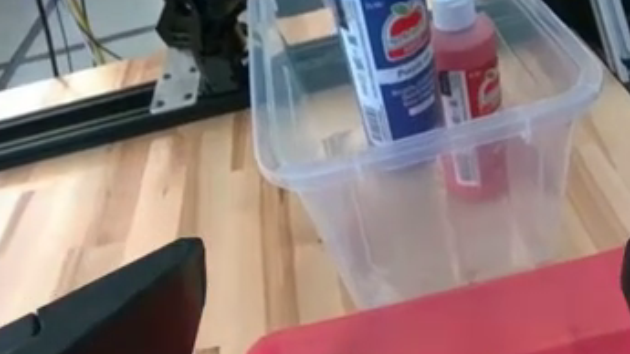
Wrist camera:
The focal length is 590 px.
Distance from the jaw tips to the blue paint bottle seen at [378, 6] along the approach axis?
0.186 meters
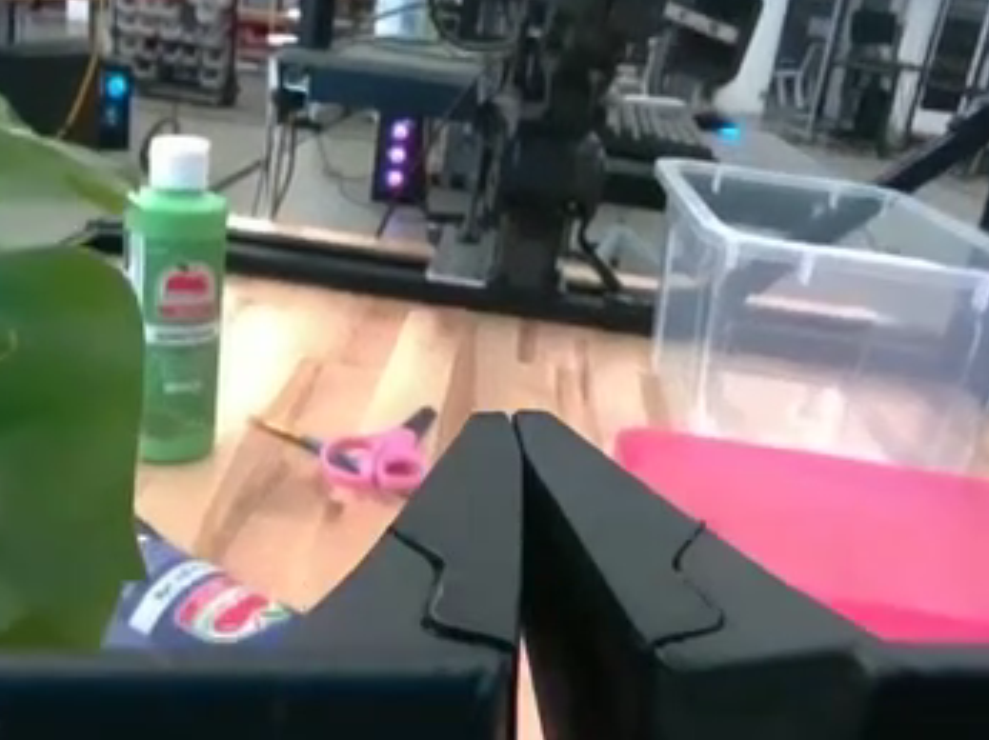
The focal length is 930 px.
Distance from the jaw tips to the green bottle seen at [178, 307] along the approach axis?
0.324 meters
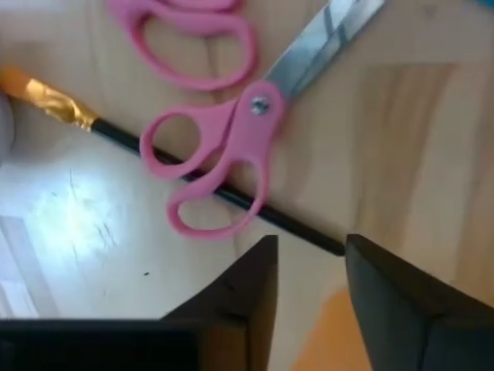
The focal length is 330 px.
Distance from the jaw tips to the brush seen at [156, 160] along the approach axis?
0.046 meters
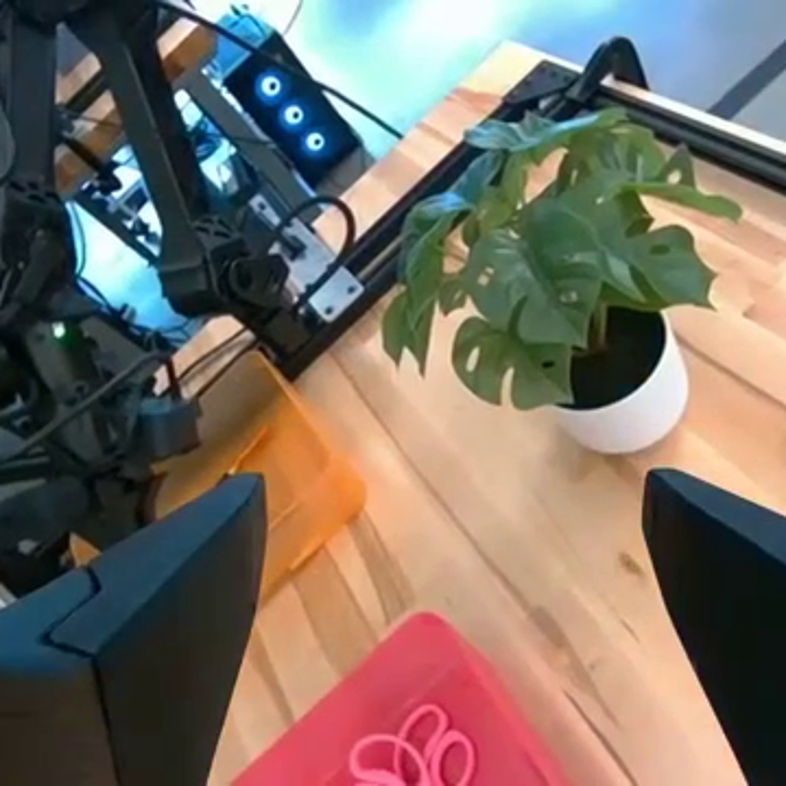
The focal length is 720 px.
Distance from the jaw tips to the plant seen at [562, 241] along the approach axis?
0.244 meters
